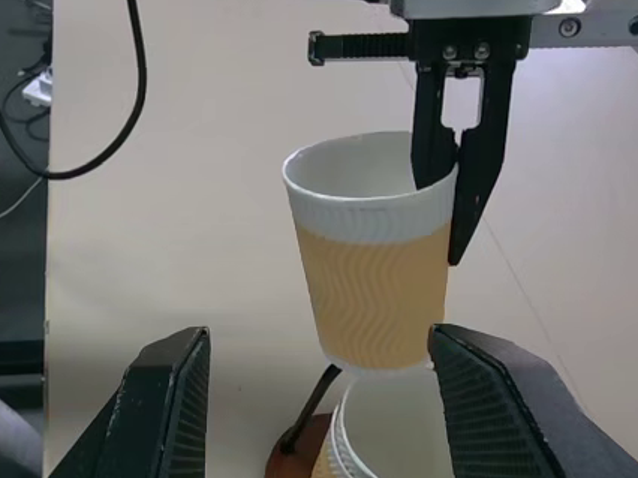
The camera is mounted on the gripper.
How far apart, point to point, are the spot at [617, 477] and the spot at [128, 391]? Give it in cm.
5.6 centimetres
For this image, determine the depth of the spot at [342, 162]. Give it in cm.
26.1 centimetres
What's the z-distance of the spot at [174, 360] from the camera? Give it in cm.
7.7 centimetres
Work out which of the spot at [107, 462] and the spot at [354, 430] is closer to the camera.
the spot at [107, 462]
